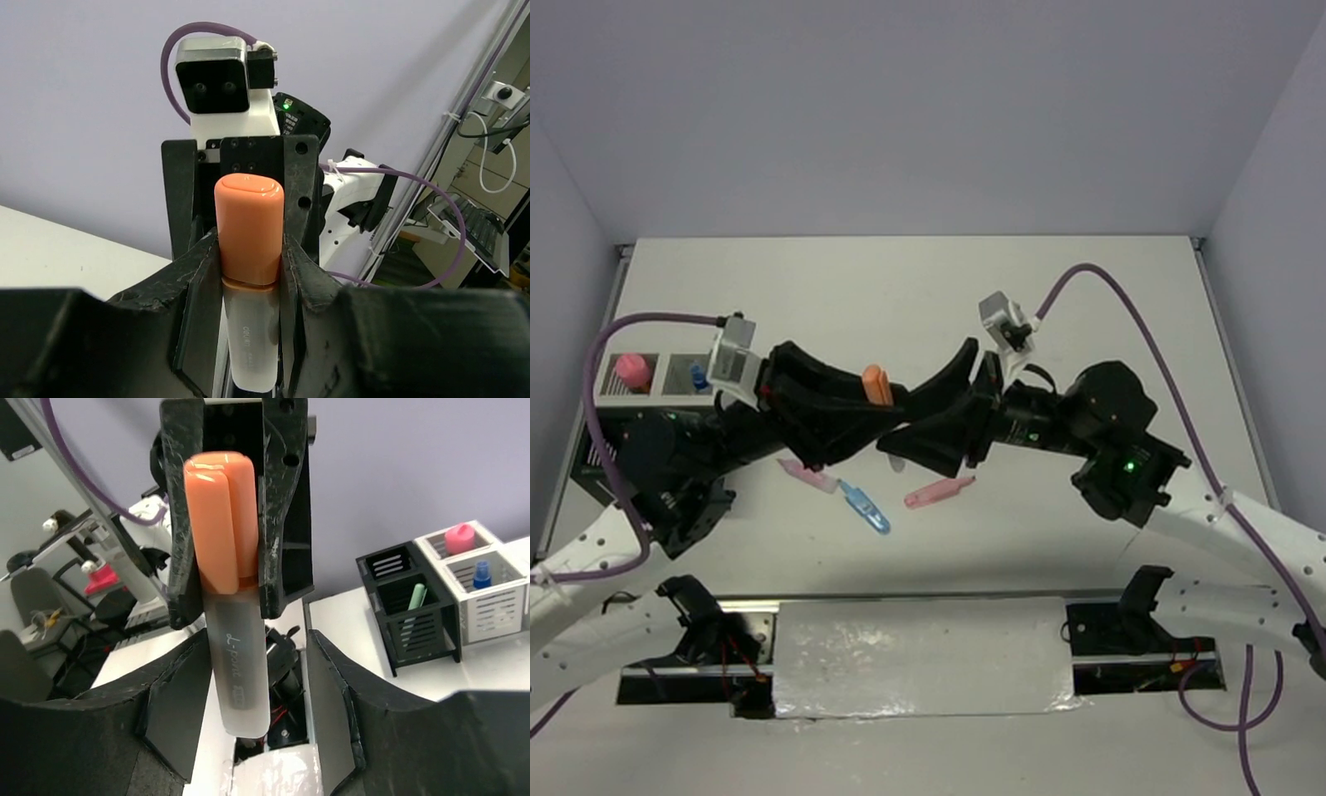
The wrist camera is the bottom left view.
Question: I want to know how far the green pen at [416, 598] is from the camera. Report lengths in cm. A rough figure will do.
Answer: 51 centimetres

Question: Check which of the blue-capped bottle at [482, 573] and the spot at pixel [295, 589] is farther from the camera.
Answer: the blue-capped bottle at [482, 573]

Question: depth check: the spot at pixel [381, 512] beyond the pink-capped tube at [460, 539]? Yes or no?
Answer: yes

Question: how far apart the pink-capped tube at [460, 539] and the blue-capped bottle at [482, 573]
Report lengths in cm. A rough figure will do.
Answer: 9 centimetres

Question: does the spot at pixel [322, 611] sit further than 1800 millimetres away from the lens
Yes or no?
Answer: no

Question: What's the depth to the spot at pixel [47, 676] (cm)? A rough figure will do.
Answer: 175 centimetres

